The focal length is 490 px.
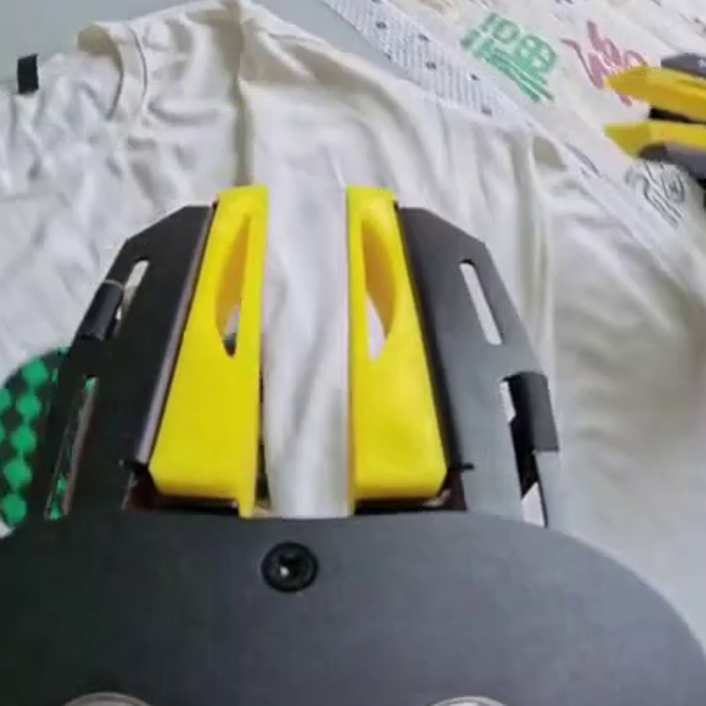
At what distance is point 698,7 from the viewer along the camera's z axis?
0.82 meters

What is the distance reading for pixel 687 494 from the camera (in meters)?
0.48

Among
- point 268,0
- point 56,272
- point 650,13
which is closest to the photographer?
point 56,272

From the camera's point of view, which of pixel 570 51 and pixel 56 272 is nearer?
pixel 56 272

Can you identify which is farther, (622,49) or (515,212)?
(622,49)

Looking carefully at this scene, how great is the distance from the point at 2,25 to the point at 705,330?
99.8cm

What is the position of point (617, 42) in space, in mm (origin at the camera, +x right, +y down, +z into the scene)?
(496, -502, 682)

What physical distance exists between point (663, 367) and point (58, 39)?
0.83 meters

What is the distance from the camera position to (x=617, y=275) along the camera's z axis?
52.1 centimetres

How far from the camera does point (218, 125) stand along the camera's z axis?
459 millimetres

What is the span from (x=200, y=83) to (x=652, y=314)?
585mm

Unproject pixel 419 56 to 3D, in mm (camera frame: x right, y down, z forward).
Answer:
(97, -380, 559)

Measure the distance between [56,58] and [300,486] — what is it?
54.2 centimetres

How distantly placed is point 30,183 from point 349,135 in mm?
341

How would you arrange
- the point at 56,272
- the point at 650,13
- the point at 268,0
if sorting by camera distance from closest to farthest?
the point at 56,272
the point at 268,0
the point at 650,13

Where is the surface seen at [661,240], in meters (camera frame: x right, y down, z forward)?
(0.400, -0.114, 0.561)

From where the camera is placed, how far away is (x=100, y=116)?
0.43 m

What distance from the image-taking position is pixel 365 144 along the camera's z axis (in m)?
0.48

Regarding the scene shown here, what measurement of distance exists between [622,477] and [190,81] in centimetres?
62.5

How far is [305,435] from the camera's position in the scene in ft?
1.30

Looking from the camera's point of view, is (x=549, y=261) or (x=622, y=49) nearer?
(x=549, y=261)

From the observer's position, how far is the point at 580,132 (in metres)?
0.59

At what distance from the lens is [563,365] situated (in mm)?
477
